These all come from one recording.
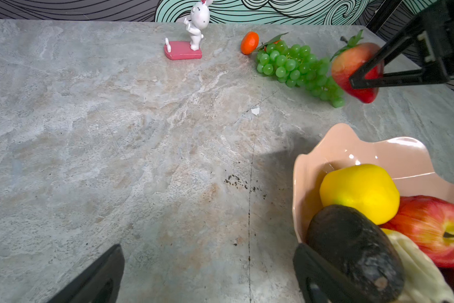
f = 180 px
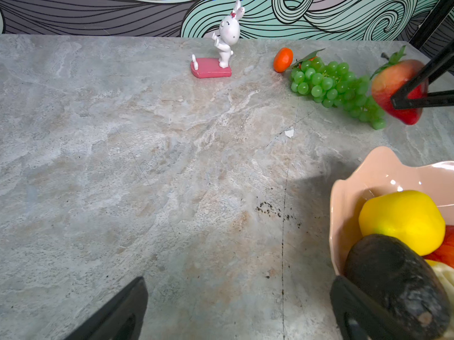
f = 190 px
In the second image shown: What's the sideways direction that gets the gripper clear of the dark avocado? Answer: left
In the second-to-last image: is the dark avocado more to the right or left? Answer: right
